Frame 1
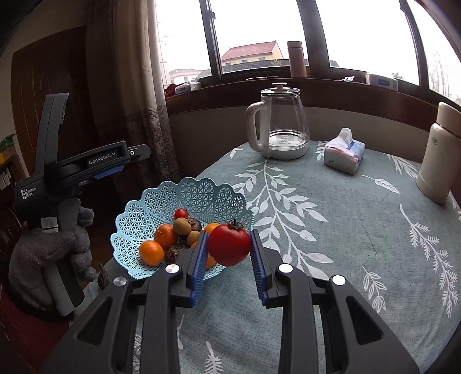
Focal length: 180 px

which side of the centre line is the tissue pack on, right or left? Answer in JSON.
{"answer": "right"}
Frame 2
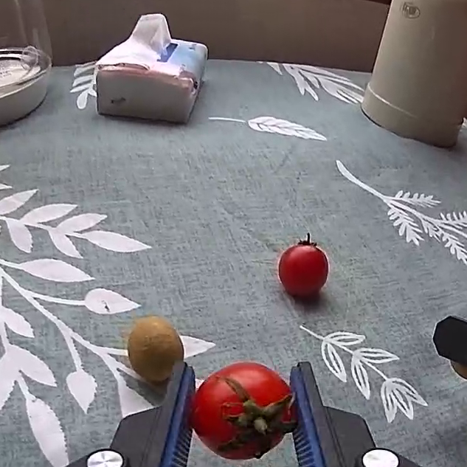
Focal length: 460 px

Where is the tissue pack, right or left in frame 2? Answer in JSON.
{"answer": "left"}
